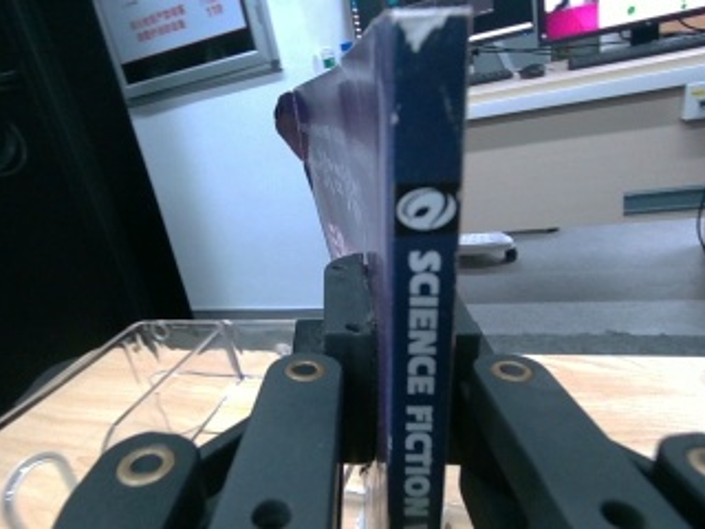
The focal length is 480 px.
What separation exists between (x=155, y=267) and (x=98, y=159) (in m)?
0.390

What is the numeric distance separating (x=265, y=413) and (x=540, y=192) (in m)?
1.466

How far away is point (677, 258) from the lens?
176.3 cm

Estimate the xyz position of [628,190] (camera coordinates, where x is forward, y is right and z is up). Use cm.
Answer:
(132.4, 75.7, 20.2)

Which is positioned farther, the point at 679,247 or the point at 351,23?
the point at 679,247

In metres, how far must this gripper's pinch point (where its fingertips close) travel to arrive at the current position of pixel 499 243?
1.951

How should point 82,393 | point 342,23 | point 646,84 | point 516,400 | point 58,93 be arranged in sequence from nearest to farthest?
point 516,400 → point 82,393 → point 646,84 → point 58,93 → point 342,23

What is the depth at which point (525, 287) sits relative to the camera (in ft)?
5.928

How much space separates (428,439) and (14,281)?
1.679 meters

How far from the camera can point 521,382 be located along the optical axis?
0.071 metres

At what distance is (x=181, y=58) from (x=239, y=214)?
1.764 feet

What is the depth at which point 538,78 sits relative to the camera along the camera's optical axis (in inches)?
55.15

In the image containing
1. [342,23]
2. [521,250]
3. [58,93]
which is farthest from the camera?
[521,250]

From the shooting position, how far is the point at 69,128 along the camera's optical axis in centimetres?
136.2

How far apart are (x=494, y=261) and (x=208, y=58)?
1.357 meters

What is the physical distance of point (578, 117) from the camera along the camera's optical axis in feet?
4.196

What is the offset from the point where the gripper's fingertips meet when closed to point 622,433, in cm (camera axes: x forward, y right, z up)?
(23.7, 18.9, -11.6)

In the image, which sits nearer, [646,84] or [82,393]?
[82,393]

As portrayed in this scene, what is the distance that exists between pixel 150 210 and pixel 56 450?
139.3 cm

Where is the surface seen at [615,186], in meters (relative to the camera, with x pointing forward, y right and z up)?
(1.328, 0.723, 0.215)

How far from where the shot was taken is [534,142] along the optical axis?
1340 millimetres

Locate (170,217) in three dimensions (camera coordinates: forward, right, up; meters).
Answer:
(1.785, -0.685, 0.179)

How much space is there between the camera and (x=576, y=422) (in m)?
0.062

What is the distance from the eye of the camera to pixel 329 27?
4.885 ft

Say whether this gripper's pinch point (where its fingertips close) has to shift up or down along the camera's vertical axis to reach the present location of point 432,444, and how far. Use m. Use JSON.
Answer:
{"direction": "down", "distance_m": 0.018}

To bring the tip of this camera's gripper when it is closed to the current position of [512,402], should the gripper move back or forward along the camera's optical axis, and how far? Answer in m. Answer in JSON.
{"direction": "back", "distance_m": 0.046}

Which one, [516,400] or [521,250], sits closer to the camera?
[516,400]
